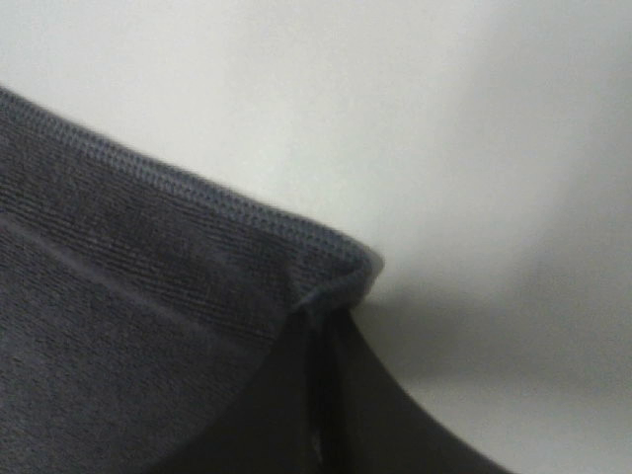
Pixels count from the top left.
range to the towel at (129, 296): 5.7 in
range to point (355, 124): 4.8 in
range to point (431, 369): 5.0 in
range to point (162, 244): 5.5 in
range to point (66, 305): 5.9 in
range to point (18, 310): 6.1 in
